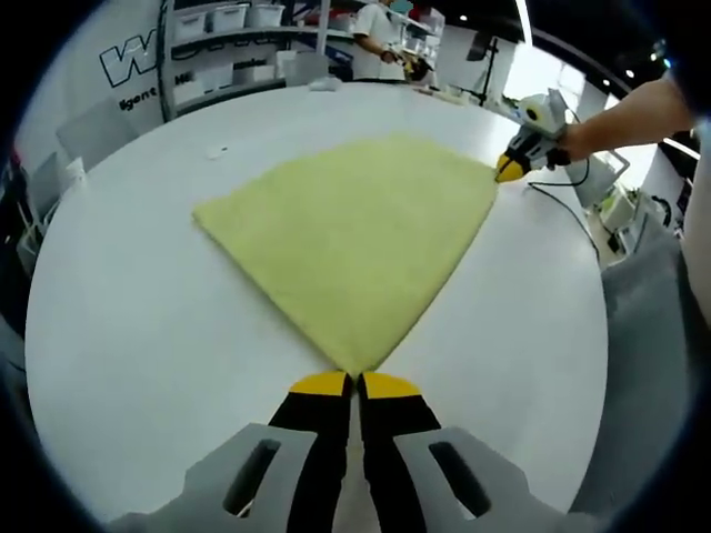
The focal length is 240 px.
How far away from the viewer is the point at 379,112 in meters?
0.513

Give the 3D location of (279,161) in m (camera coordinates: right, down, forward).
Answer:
(-0.104, -0.135, 0.272)

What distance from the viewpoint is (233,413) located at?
3.87 inches

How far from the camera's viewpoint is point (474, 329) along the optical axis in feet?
0.494

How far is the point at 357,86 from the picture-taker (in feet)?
3.041

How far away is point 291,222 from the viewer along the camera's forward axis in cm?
19.0

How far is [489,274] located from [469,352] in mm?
80

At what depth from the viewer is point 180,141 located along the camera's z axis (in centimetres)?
34.5

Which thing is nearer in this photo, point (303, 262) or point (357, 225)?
point (303, 262)

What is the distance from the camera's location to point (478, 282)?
179 millimetres

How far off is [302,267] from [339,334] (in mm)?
56

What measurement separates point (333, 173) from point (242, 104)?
2.023 feet

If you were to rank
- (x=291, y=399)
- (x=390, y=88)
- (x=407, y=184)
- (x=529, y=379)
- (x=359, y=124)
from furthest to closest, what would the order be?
(x=390, y=88), (x=359, y=124), (x=407, y=184), (x=529, y=379), (x=291, y=399)

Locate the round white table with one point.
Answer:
(133, 322)

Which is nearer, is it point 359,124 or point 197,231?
point 197,231

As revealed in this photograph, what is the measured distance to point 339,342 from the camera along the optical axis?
12.9 cm

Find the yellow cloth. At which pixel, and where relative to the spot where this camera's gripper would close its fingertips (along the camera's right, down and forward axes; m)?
(350,228), offset (-0.005, -0.082, 0.069)

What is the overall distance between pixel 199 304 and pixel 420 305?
0.155 m

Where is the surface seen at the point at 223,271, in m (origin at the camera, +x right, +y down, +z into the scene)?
(-0.103, 0.004, 0.158)
